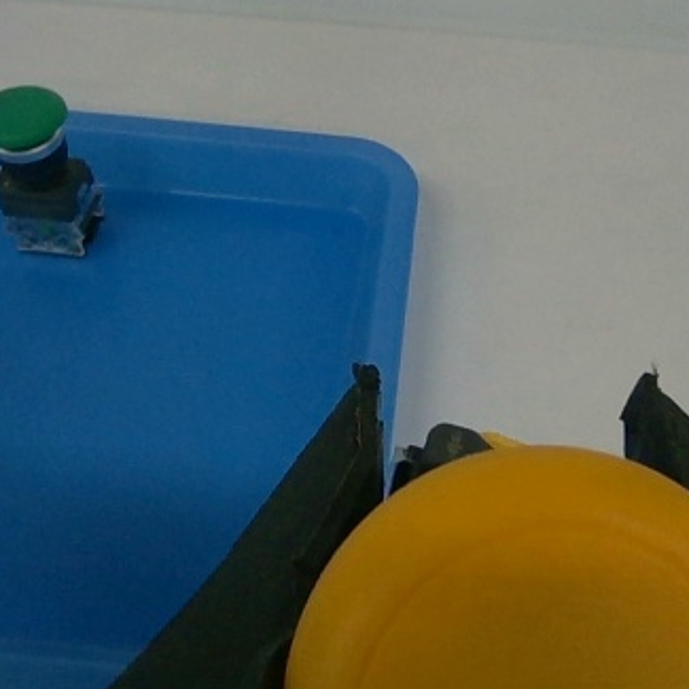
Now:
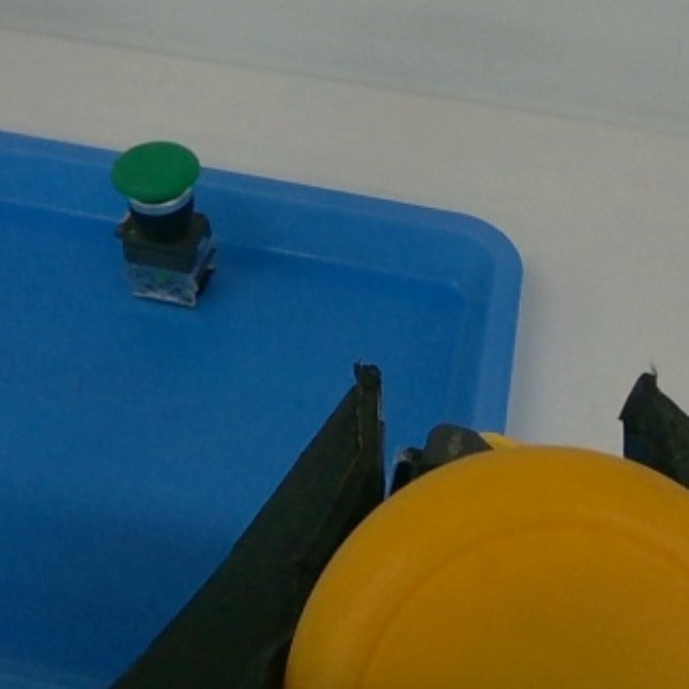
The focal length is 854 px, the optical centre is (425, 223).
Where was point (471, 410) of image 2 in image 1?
[368, 336]
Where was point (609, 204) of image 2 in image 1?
[512, 118]
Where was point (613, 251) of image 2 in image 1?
[517, 164]
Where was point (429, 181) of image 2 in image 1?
[327, 109]
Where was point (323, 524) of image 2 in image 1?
on the gripper
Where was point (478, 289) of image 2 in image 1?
[376, 213]
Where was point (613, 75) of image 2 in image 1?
out of view
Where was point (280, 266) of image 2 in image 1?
[173, 207]
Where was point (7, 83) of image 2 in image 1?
out of view
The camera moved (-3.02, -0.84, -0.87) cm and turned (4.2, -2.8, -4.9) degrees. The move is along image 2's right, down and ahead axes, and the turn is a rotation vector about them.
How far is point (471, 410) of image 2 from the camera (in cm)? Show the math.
Same point in image 1: (368, 336)
Lens distortion: small
With the camera's turn undone = (368, 336) rotated by (-4.2, 2.8, 4.9) degrees = (397, 396)
Disparity in x = 397 - 471 = -74 px
Pixels from centre = 397 - 425 = -28 px
Depth = (focal length * move right - pixels from centre * move ahead) / disparity = (854 * (-3.02) - (-28) * (-0.87)) / (-74) = (-2579.08 - 24.36) / (-74) = -2603.44 / (-74) = 35.2 cm
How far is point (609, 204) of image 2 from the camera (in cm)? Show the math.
Same point in image 1: (512, 118)
Lens distortion: small
With the camera's turn undone = (512, 118) rotated by (-4.2, 2.8, 4.9) degrees = (560, 190)
Disparity in x = 560 - 609 = -49 px
Pixels from centre = 560 - 425 = 135 px
Depth = (focal length * move right - pixels from centre * move ahead) / disparity = (854 * (-3.02) - 135 * (-0.87)) / (-49) = (-2579.08 - (-117.45)) / (-49) = -2461.63 / (-49) = 50.2 cm
